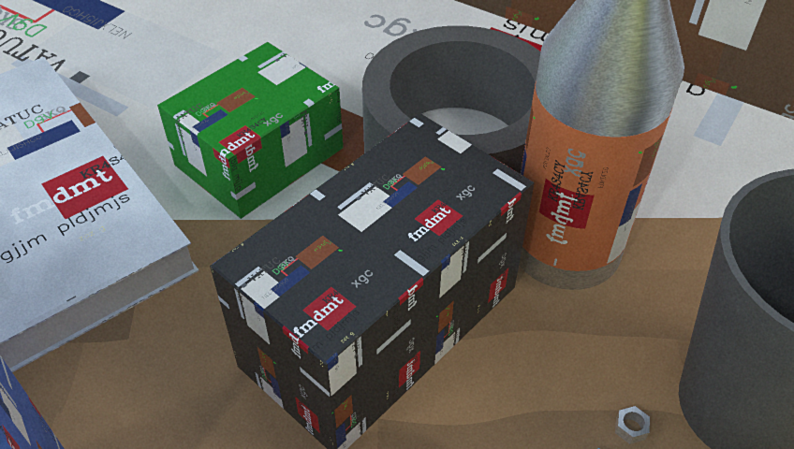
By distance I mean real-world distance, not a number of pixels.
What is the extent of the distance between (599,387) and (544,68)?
143 mm

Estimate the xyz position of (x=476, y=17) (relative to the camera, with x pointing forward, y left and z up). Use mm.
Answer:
(548, -53, 140)

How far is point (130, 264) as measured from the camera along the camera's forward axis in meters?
0.378

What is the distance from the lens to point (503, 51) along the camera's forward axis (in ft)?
1.454

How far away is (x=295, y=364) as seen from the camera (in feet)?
1.002

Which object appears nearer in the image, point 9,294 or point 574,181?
point 574,181

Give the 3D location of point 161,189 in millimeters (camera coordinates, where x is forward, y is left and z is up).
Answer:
(443, 128, 19)

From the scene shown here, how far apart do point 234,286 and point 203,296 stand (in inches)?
3.74

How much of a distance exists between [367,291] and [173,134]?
0.590 feet

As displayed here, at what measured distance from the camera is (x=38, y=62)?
0.477 meters

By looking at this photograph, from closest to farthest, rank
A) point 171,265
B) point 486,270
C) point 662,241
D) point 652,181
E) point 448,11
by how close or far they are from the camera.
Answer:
point 486,270 < point 171,265 < point 662,241 < point 652,181 < point 448,11

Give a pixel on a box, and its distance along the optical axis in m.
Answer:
[253, 127], 0.408 m

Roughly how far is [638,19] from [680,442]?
177 mm

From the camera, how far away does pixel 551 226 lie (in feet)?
1.208

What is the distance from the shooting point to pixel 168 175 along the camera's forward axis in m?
0.450

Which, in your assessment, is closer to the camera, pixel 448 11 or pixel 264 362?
pixel 264 362

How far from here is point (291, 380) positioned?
1.051ft

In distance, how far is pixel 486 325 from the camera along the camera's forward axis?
0.382m
